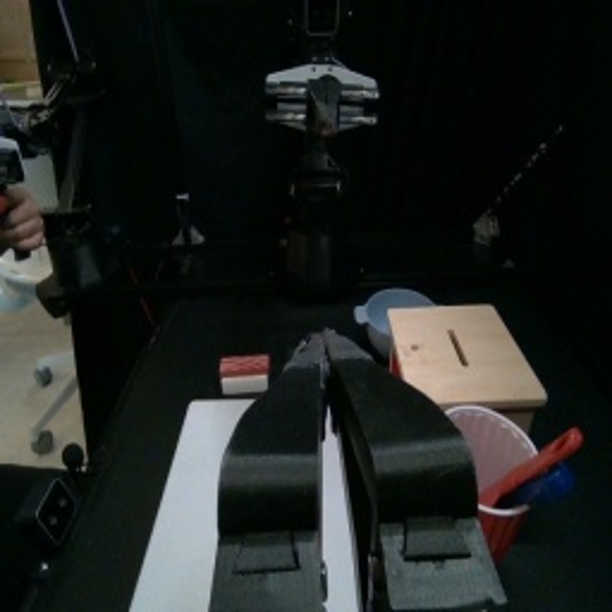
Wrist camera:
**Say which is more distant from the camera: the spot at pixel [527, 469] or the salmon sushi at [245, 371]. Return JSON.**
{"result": "salmon sushi at [245, 371]"}

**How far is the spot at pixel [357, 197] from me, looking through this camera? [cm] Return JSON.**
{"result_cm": 95.5}

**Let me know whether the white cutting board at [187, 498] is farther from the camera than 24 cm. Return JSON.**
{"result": true}

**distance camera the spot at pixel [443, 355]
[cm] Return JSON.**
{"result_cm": 45.4}

